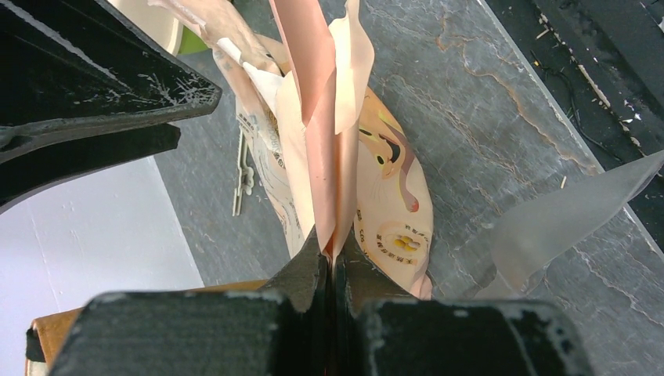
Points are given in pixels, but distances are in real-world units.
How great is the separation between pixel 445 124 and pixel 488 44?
67 mm

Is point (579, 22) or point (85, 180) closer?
point (579, 22)

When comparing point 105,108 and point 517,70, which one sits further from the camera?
point 517,70

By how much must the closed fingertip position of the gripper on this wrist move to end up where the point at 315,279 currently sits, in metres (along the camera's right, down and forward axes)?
(-0.004, 0.004, -0.064)

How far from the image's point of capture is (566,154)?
8.98 inches

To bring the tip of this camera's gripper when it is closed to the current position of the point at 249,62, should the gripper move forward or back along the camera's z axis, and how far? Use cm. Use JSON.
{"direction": "forward", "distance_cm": 2.0}

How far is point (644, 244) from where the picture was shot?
209 mm

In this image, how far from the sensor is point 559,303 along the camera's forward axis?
0.816ft

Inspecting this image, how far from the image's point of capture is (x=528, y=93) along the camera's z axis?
23.7 centimetres

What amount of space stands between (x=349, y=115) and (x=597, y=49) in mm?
199

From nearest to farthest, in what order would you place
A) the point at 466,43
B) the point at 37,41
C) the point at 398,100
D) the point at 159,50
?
the point at 37,41
the point at 159,50
the point at 466,43
the point at 398,100

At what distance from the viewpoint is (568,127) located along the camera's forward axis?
8.86 inches

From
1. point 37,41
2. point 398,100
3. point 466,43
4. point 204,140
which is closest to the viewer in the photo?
point 37,41

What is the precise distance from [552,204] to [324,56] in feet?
0.713

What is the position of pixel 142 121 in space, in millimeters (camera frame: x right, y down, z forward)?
(-80, -28, 138)

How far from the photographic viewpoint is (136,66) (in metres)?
0.139

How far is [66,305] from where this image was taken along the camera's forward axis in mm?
593

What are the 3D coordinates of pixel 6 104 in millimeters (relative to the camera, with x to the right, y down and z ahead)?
(-107, -27, 108)

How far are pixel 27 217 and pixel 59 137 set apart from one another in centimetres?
68.8

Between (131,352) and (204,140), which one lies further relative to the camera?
(204,140)

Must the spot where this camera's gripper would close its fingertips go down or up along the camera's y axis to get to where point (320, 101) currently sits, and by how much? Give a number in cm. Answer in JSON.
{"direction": "up", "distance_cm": 4.2}

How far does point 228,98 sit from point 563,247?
46.0cm

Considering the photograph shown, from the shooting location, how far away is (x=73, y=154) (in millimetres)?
171

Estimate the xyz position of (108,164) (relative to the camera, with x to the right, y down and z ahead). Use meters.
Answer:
(-0.123, -0.013, 0.181)

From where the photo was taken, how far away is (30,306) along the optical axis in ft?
1.857

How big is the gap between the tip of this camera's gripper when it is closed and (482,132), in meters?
0.174

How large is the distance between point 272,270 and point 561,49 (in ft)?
1.450
